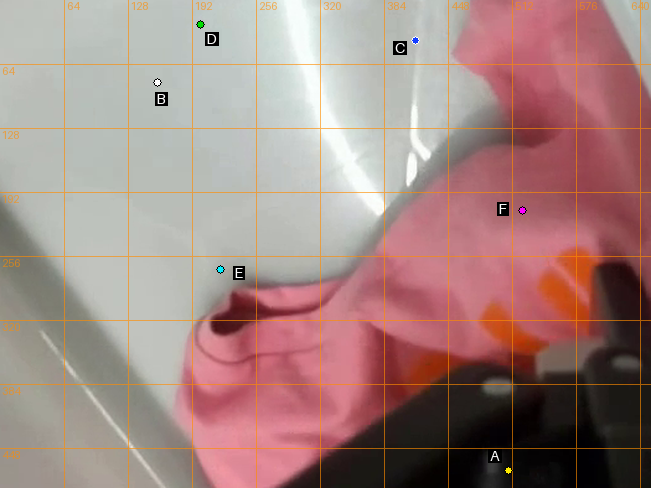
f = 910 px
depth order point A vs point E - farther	Point E.
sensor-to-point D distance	27 cm.
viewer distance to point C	25 cm.
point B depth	29 cm.
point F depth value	19 cm.
